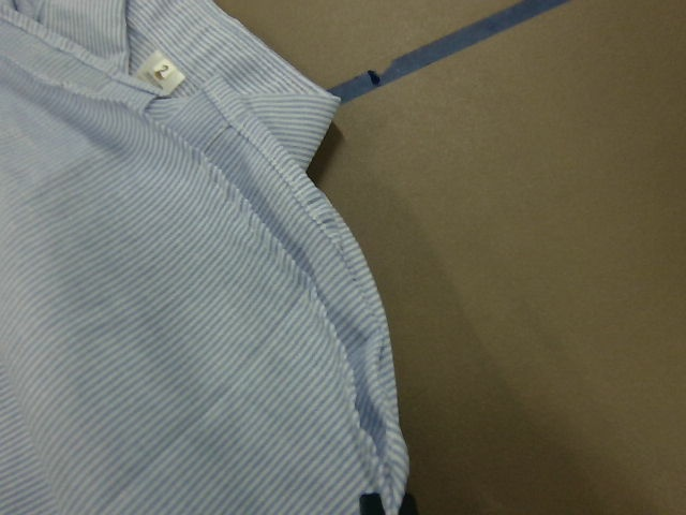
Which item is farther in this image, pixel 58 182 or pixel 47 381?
pixel 58 182

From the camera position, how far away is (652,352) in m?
0.176

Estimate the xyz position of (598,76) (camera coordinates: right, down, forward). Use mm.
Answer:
(107, -75, 207)

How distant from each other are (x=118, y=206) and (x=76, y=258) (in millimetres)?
25

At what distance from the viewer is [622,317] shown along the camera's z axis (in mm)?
181

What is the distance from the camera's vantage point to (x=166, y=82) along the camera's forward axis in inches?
9.23

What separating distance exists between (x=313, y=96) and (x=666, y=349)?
0.164 meters

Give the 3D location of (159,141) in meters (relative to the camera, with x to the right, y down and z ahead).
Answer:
(-0.074, -0.046, 0.199)

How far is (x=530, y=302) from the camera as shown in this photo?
18.7 centimetres

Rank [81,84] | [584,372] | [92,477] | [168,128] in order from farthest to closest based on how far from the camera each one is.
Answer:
[81,84]
[168,128]
[584,372]
[92,477]

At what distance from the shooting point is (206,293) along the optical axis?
184 millimetres

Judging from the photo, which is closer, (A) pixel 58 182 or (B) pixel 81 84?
(A) pixel 58 182

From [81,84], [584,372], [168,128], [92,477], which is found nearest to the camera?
[92,477]

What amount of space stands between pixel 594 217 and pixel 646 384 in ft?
0.209

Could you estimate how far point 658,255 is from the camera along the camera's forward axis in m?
0.184

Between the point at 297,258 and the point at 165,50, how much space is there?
13.2 cm

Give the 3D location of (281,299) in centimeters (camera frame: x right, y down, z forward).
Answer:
(-2.3, 1.6, 18.1)

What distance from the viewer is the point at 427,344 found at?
18.8 cm

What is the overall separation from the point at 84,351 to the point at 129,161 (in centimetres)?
7.7

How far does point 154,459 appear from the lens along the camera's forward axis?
0.522ft

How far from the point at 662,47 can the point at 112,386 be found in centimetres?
25.2

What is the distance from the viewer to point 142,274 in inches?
7.29
